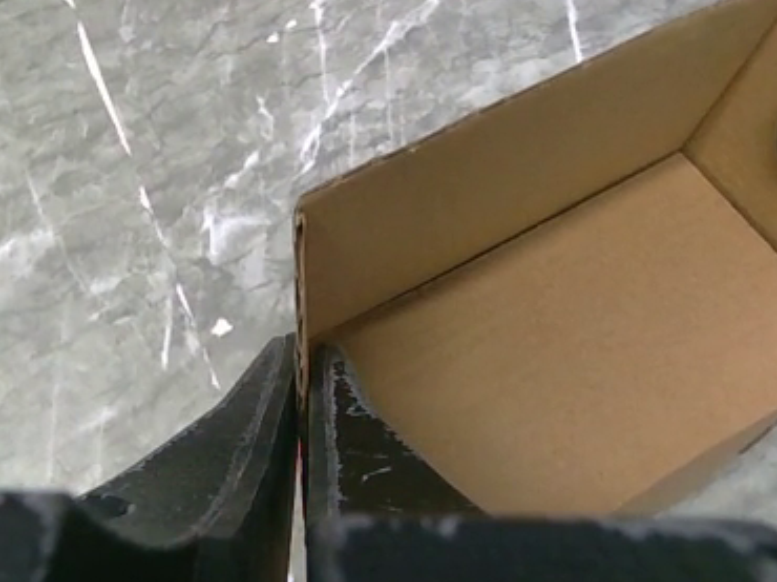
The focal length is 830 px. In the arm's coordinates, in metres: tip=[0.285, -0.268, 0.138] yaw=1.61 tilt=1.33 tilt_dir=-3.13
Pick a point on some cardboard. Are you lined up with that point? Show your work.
Cardboard: pixel (561, 288)
Where the gripper would land if lowered straight down: (279, 487)
Gap right in the picture: about 0.054 m
Gap up in the picture: about 0.024 m
Picture right, in the arm's axes = (cos(yaw), sin(yaw)) = (cos(1.61), sin(1.61)) = (-0.039, 0.999)
Picture up, in the arm's axes = (-sin(yaw), cos(yaw)) = (-0.999, -0.039)
Move = gap right * picture right + gap up * picture up = 0.054 * (-0.039, 0.999) + 0.024 * (-0.999, -0.039) = (-0.026, 0.053) m
Target = tip + move = (0.285, -0.268) + (-0.026, 0.053) = (0.259, -0.215) m
Length of the move = sqrt((-0.026)^2 + 0.053^2) = 0.059 m
Lined up (within 0.02 m)? 0.059 >= 0.02, so no
